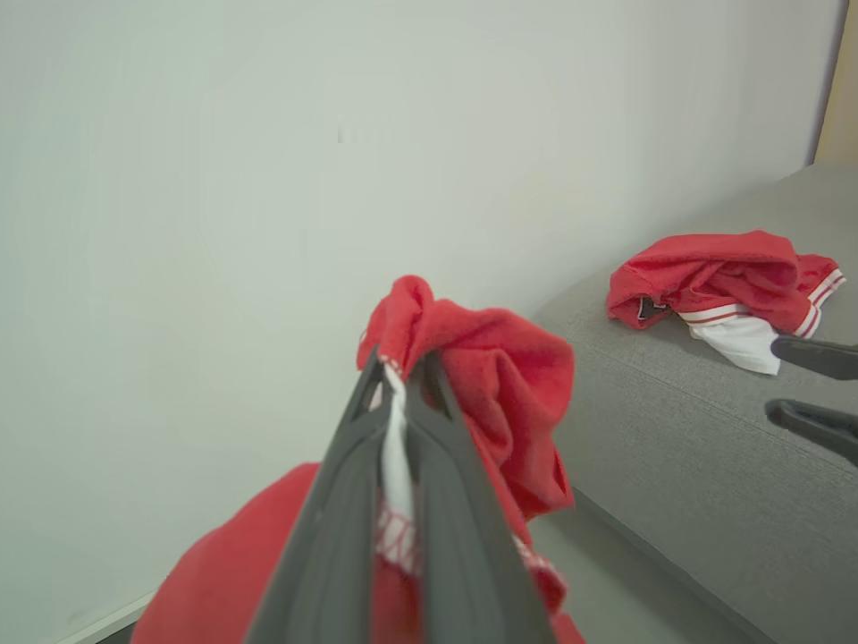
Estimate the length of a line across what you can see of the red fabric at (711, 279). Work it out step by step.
Actual size ≈ 25.7 cm
Endpoints: (611, 276), (834, 284)
Apparent size = sqrt((834 - 611)^2 + (284 - 276)^2) = 223 px
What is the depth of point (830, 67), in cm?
108.8
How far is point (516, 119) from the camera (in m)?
0.631
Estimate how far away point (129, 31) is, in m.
0.378
